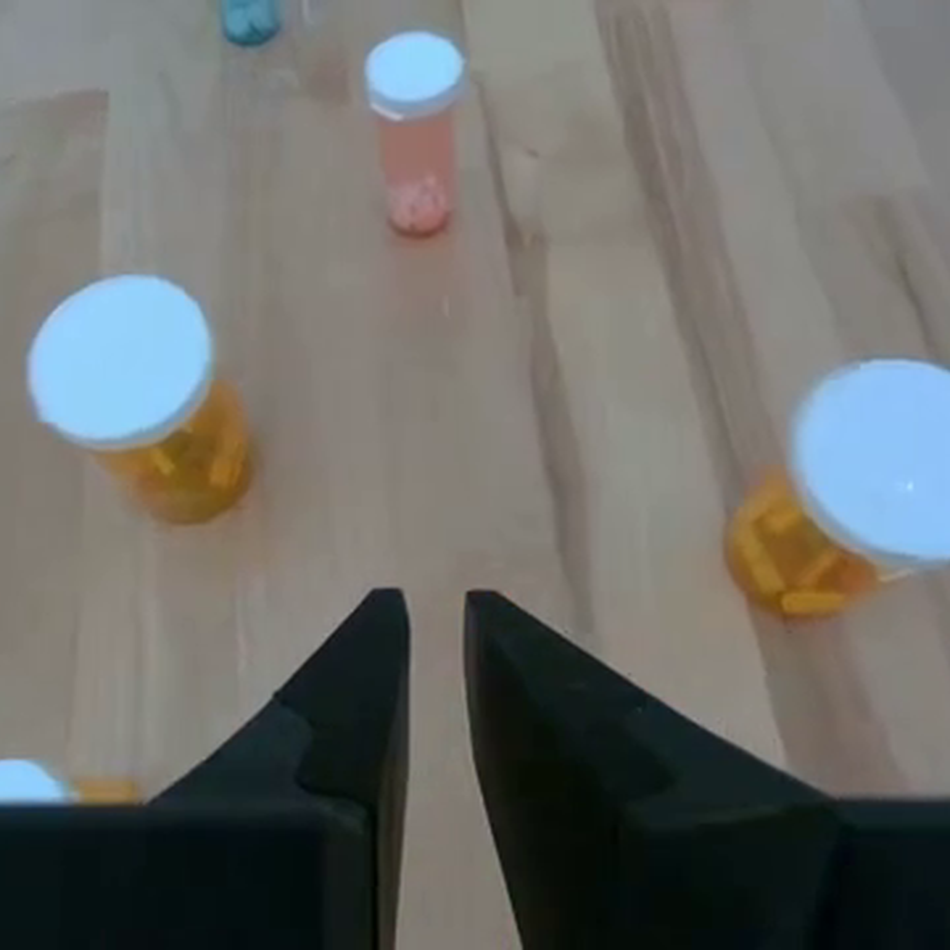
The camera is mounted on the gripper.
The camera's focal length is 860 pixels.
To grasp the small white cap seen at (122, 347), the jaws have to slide left.
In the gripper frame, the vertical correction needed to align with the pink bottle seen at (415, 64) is 8.4 cm up.
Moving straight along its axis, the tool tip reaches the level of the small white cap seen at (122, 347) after 10.5 cm.
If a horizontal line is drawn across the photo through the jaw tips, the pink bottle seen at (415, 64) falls above it.
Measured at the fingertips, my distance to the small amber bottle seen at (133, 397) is 11.5 cm.
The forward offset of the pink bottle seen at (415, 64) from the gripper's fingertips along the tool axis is 16.3 cm.
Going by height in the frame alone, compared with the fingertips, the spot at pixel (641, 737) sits lower.
